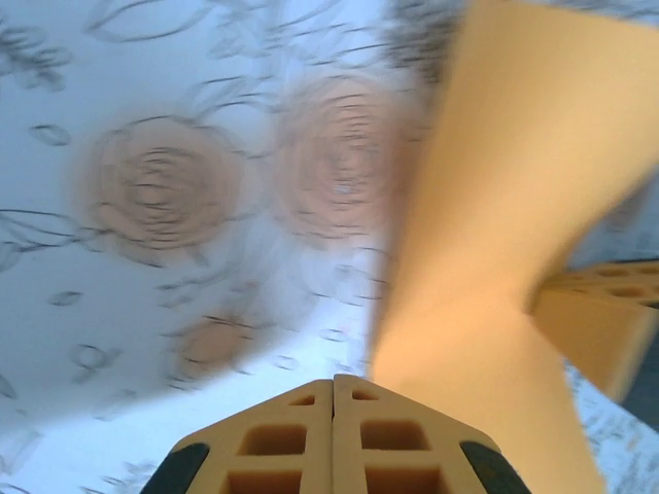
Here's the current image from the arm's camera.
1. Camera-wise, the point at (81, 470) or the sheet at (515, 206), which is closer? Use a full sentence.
Out of the point at (81, 470) and the sheet at (515, 206), closest to the camera is the point at (81, 470).
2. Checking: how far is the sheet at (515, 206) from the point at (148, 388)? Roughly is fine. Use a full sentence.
A straight line from the sheet at (515, 206) to the point at (148, 388) would be 0.12 metres long.
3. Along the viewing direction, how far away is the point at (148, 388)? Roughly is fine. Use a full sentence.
In camera coordinates, the point at (148, 388) has a depth of 0.09 metres.
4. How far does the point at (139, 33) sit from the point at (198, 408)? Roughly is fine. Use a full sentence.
The vector from the point at (198, 408) to the point at (139, 33) has a length of 0.08 metres.
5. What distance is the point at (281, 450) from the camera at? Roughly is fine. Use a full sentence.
The point at (281, 450) appears at a camera distance of 0.07 metres.
